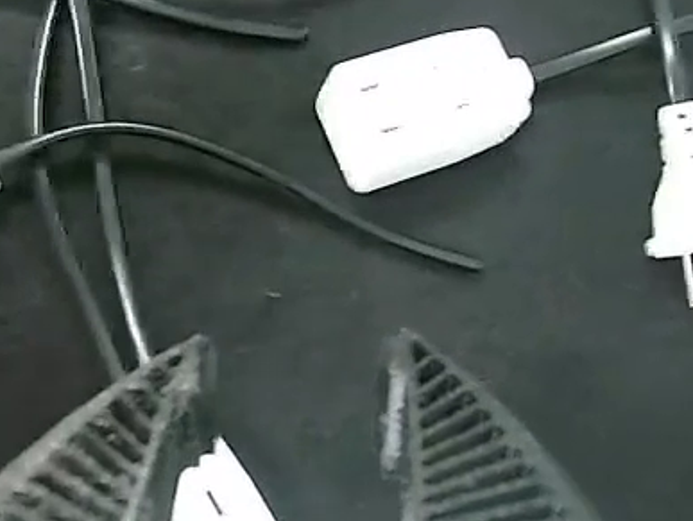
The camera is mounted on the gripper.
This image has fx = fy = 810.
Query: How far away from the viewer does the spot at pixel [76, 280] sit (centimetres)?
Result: around 19.5 cm
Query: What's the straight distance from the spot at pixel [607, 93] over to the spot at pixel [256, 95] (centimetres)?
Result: around 9.8 cm
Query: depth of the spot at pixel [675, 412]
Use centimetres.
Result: around 21.6 cm
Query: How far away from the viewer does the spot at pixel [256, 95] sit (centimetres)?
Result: around 21.6 cm
